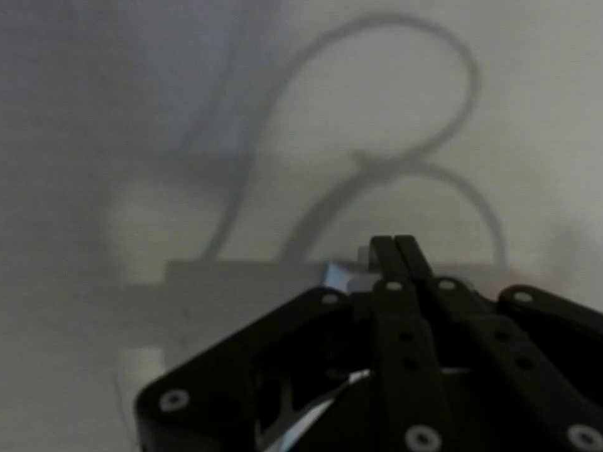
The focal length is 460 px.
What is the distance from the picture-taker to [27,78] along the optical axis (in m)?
0.18

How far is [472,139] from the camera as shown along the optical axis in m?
0.21

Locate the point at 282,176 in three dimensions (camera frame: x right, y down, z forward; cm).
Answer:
(-0.8, -2.1, 19.6)

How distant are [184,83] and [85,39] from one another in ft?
0.14

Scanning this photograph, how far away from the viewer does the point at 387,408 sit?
7.4cm

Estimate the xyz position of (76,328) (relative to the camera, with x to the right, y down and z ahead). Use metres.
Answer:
(-0.086, 0.039, 0.178)

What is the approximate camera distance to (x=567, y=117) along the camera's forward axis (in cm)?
22.2

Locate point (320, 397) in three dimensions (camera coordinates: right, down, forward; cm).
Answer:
(0.5, 4.4, 11.8)

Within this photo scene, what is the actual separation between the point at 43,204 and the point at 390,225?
5.54 inches

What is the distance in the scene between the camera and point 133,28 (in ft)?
0.64

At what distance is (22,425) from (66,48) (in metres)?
0.15

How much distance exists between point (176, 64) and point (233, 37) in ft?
0.09

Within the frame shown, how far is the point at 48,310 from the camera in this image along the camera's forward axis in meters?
0.18

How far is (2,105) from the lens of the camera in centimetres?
18.2

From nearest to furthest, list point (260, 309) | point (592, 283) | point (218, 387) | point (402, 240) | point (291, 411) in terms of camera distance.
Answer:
point (218, 387)
point (291, 411)
point (402, 240)
point (260, 309)
point (592, 283)

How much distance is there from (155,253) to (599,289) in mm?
202

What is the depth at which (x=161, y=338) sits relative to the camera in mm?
182

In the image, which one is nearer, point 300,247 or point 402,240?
point 402,240

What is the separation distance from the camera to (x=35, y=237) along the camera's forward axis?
0.18m

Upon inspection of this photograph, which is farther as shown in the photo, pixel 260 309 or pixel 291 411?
pixel 260 309

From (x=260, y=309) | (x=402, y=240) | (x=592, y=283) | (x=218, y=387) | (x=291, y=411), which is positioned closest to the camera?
(x=218, y=387)

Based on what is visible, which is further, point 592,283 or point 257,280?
point 592,283

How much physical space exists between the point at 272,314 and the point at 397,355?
0.04 m
